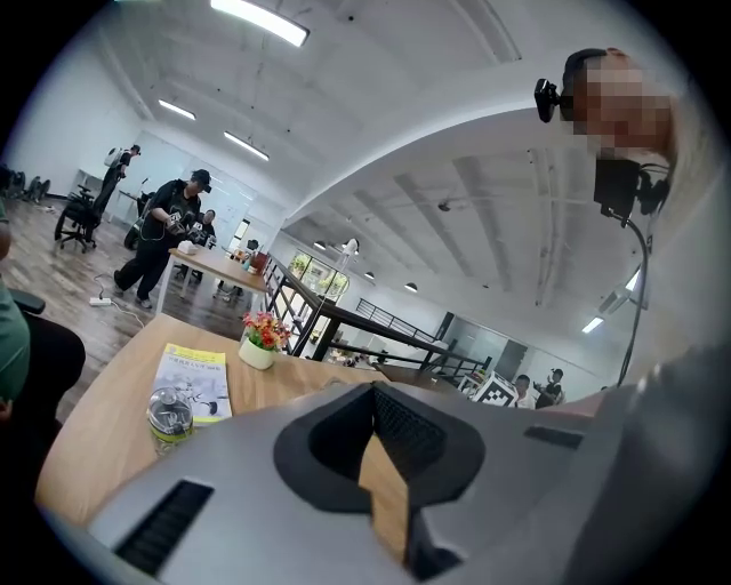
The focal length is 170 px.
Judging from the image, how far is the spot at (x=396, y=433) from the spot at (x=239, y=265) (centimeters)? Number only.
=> 248.3
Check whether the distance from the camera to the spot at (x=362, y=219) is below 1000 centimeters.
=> yes
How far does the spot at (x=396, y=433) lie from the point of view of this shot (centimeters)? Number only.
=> 8.0
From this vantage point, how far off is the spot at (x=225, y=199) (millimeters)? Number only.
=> 3275
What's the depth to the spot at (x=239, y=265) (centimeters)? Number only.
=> 187.5
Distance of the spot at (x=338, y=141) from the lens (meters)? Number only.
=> 2.536
